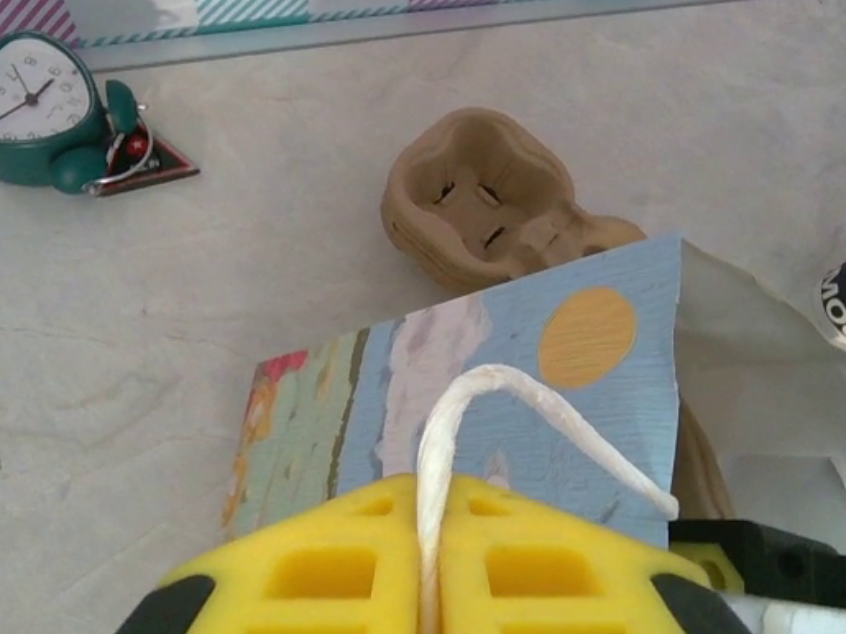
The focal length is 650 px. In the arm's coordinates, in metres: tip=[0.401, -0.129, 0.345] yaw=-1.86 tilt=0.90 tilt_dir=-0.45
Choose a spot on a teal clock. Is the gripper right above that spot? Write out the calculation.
Teal clock: at (28, 114)
Where the gripper would land: (320, 548)
Gap right in the image ≈ -0.195 m
Gap up in the image ≈ 0.240 m
Image right, in the arm's axes = (cos(yaw), sin(yaw)) = (cos(-1.86), sin(-1.86)) = (-0.285, -0.958)
Image up, in the arm's axes = (-sin(yaw), cos(yaw)) = (0.958, -0.285)
Move = gap right × image right + gap up × image up = -0.195 × (-0.285, -0.958) + 0.240 × (0.958, -0.285) = (0.285, 0.118) m
New position = tip + move = (0.401, -0.129) + (0.285, 0.118) = (0.686, -0.011) m
Length of the move = √(0.285² + 0.118²) = 0.308 m
Lined up (within 0.02 m)? 0.308 ≥ 0.02, so no
